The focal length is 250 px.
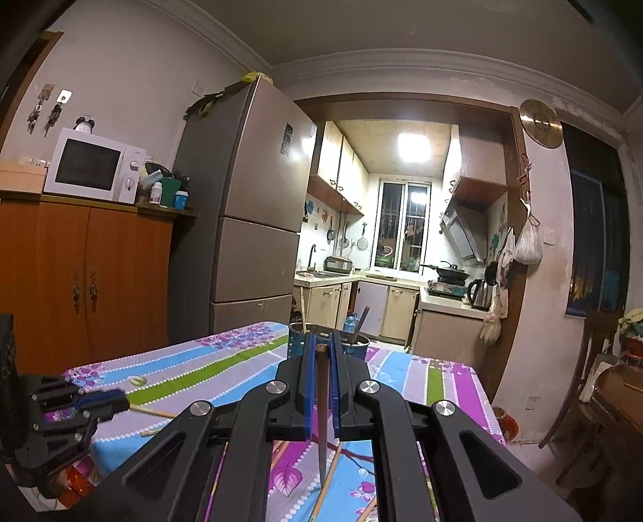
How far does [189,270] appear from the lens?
3.367 feet

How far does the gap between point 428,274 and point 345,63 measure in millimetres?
2870

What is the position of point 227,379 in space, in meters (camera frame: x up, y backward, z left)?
(-0.221, -0.461, 0.194)

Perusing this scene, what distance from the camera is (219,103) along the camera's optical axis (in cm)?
99.4

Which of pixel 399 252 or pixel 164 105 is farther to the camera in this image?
pixel 399 252

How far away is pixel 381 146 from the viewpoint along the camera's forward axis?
2.54m

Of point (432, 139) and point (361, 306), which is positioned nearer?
point (432, 139)

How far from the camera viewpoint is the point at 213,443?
0.198 feet

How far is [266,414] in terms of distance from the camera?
0.07 metres

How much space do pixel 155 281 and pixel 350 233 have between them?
9.894 feet

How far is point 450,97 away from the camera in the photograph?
3.635 ft

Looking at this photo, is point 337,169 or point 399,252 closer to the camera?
point 337,169

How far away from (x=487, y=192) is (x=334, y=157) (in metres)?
1.45

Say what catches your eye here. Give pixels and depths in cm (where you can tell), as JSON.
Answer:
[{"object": "microwave", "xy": [93, 167]}, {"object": "holder", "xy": [360, 345], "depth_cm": 40.5}, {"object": "wooden cabinet", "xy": [80, 281]}, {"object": "tall fridge", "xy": [249, 225], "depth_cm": 103.3}, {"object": "dark chopstick", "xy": [322, 410]}, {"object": "dark wooden chair", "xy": [601, 323]}]

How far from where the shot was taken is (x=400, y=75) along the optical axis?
1.23m

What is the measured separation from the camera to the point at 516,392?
99.8 cm

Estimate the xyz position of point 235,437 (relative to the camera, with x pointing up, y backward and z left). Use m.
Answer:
(-0.045, -0.054, 0.023)

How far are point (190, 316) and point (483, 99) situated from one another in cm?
210.4
